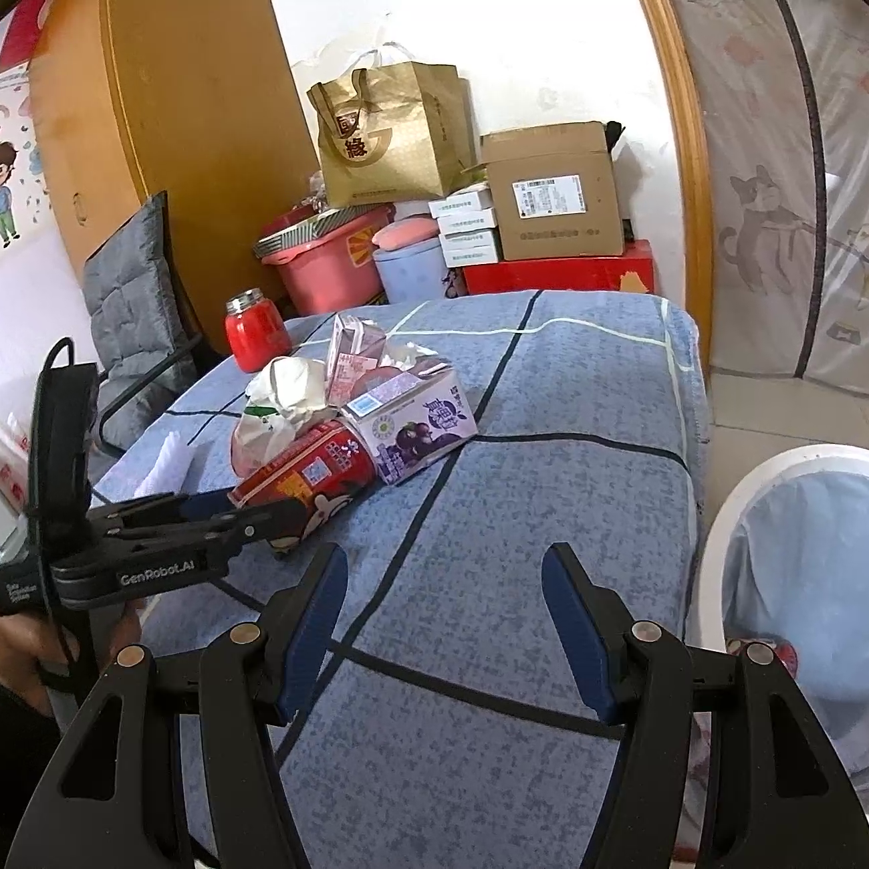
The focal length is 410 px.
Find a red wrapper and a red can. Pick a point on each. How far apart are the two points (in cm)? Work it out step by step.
Red wrapper: pixel (327, 466), depth ~ 23.8 cm
Red can: pixel (257, 333), depth ~ 48.9 cm
Difference across the image ~ 23.8 cm
Depth difference = 48.9 - 23.8 = 25.1 cm
Total distance = sqrt(difference across the image**2 + depth difference**2) = sqrt(23.8**2 + 25.1**2) = 34.6 cm
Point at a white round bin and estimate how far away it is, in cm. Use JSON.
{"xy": [728, 541], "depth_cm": 16.5}
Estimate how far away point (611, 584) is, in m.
0.170
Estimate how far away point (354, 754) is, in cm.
13.3
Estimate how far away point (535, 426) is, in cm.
27.0
